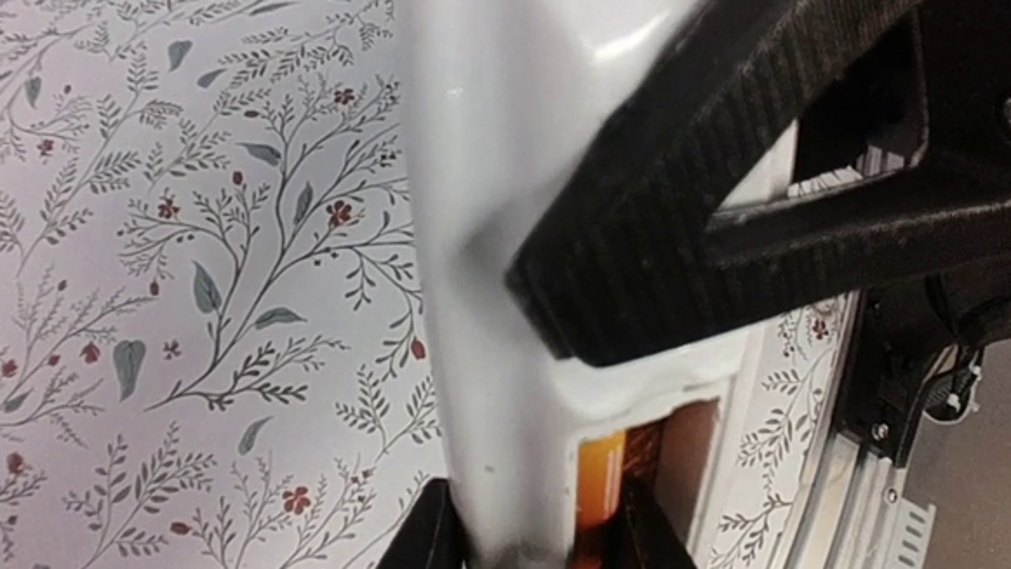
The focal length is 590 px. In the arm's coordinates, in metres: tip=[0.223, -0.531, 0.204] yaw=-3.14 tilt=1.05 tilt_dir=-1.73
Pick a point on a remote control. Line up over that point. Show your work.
Remote control: at (505, 141)
Where the gripper would land: (536, 509)
Error right in the image ≈ -0.020 m
Error up in the image ≈ 0.026 m
Image right, in the arm's axes = (cos(yaw), sin(yaw)) = (cos(-3.14), sin(-3.14)) = (-1.000, -0.002)
Image up, in the arm's axes = (-sin(yaw), cos(yaw)) = (0.002, -1.000)
Move = error right · image right + error up · image up = -0.020 · (-1.000, -0.002) + 0.026 · (0.002, -1.000) = (0.020, -0.026) m
New position = tip + move = (0.223, -0.531) + (0.020, -0.026) = (0.243, -0.557) m
Distance to move = √(0.020² + (-0.026)²) = 0.033 m
Lined up to begin with (within 0.02 m)? 0.033 ≥ 0.02, so no
